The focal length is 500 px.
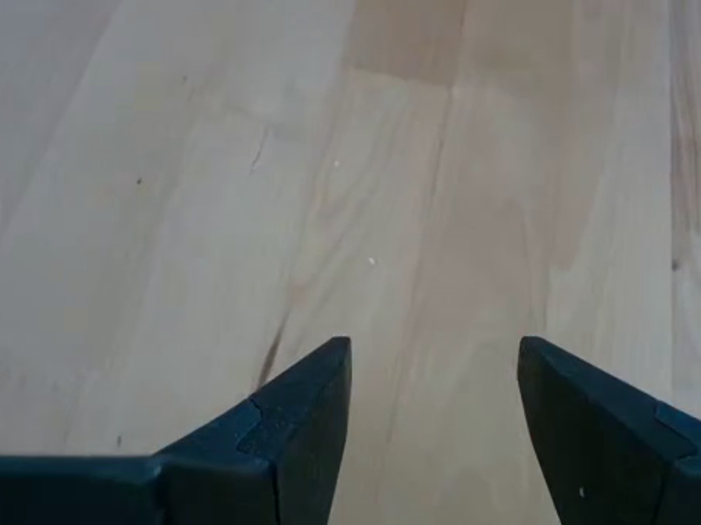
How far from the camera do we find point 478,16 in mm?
218

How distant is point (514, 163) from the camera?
194 mm

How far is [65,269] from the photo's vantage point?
0.174m

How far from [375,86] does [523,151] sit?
6.5cm

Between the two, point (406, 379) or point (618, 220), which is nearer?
point (406, 379)

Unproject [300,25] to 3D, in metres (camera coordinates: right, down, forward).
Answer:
(-0.021, -0.100, 0.213)

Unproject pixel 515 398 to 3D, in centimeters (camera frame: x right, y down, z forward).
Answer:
(5.6, 4.6, 16.3)

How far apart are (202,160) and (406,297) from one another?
0.091 meters

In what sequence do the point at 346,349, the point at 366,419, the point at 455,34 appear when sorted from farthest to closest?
the point at 455,34
the point at 366,419
the point at 346,349

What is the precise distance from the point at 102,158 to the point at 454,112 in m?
0.135

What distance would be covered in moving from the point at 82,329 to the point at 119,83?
97 millimetres

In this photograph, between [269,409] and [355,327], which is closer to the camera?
[269,409]

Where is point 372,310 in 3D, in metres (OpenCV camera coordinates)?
(0.008, 0.017, 0.172)

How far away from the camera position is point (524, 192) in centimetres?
19.0

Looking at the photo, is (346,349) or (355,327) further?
(355,327)

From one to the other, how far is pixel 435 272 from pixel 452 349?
28 mm

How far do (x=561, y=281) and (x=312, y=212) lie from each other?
0.311 ft

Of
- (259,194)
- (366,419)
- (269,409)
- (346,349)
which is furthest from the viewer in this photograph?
(259,194)

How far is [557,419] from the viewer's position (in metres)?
0.083

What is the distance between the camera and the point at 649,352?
17.0 centimetres

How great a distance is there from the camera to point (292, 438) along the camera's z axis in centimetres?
6.5

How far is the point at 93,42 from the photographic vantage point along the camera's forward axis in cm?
20.6

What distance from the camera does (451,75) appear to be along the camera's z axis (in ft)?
0.679
